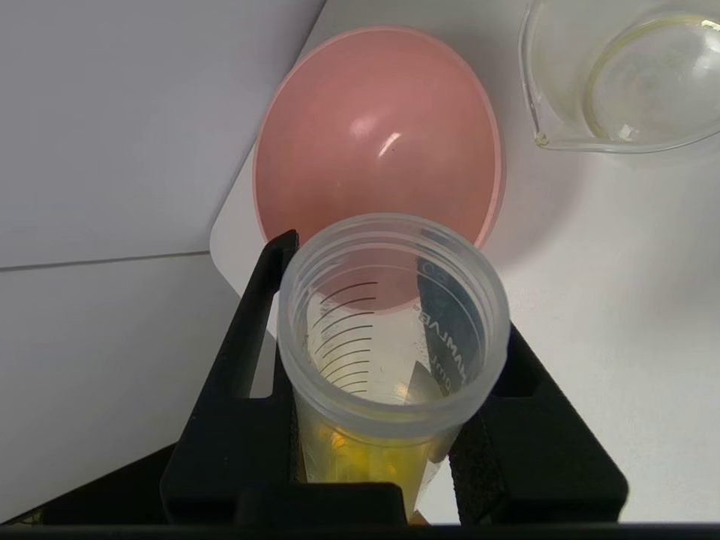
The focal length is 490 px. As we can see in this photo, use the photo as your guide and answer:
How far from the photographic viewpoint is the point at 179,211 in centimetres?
38.1

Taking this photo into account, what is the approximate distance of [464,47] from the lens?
297 millimetres

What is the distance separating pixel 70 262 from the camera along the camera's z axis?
33.1 cm

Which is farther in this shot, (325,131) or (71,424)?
(71,424)

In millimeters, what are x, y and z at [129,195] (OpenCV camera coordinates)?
(-165, -53, 332)

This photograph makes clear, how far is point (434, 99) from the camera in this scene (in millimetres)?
271

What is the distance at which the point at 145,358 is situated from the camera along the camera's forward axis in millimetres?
487

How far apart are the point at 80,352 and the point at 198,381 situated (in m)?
0.226

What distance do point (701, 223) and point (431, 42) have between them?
0.158m

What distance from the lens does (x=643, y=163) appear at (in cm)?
25.7

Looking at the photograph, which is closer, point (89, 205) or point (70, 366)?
point (89, 205)

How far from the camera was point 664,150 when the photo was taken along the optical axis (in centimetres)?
24.9

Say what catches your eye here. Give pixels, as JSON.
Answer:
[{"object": "yellow tube", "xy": [390, 352]}, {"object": "beaker", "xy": [655, 71]}]

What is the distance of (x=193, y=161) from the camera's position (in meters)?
0.354

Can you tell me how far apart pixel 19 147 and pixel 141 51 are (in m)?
0.087

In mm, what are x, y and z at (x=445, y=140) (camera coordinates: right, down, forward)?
(50, -76, 289)
